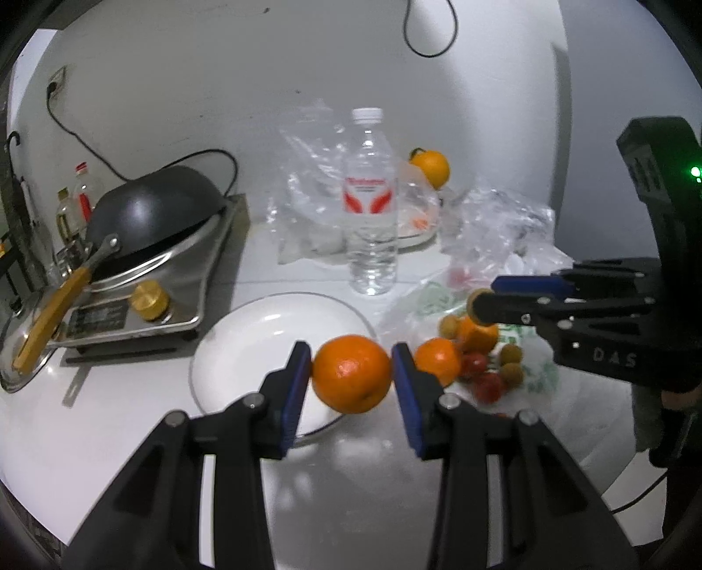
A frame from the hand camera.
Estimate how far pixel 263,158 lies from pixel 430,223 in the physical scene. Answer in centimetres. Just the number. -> 39.9
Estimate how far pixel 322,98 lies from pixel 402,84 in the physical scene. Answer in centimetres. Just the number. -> 19.5
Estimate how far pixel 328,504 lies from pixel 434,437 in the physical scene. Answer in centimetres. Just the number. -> 14.1
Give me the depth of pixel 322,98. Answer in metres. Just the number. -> 0.496
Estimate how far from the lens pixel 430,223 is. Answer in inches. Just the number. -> 16.3
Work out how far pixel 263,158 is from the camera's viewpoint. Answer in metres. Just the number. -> 0.547
